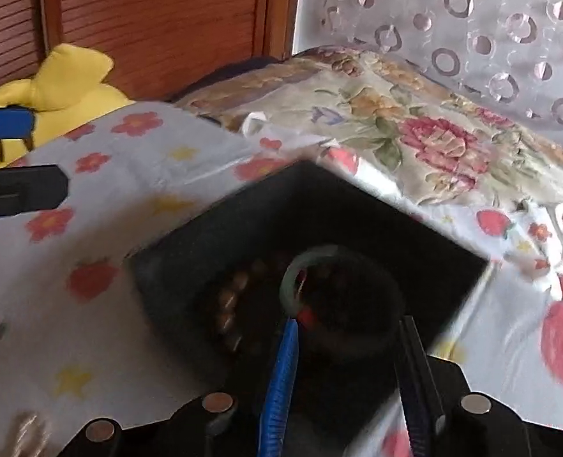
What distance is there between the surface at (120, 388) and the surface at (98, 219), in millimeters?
140 mm
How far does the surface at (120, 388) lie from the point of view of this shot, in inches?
7.2 in
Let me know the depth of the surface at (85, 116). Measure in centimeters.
60.6 cm
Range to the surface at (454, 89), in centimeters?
177.3 cm
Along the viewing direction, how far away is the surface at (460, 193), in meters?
0.767 m
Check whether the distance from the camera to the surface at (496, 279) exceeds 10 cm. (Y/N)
Y
